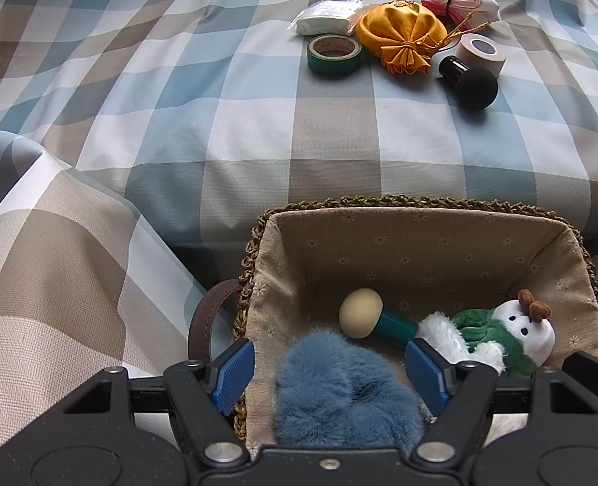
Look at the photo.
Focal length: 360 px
camera range to the lined basket located at (425,255)	25.2 centimeters
the spot at (256,387) depth estimate	19.0 centimeters
farther item, the spot at (547,358) vs the spot at (265,76)	the spot at (265,76)
depth of the spot at (463,369)	9.5 centimeters
